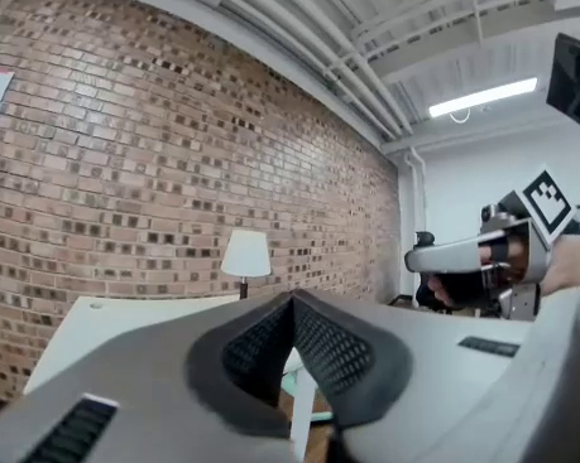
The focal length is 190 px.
The real-world distance between pixel (436, 261) and pixel (183, 75) is approximately 1.24m.
The distance between the lens and pixel (436, 261) is 0.18m.
Pixel (183, 75) lies at roughly 0.71m from the camera.
Judging by eye, pixel (186, 150) is 0.80m from the camera.
The distance of pixel (391, 275) from pixel (427, 220) is about 0.97m.
A straight line from pixel (132, 99) to pixel (186, 150) would be 0.37m long.
In camera coordinates, pixel (391, 275) has a depth of 2.69m.
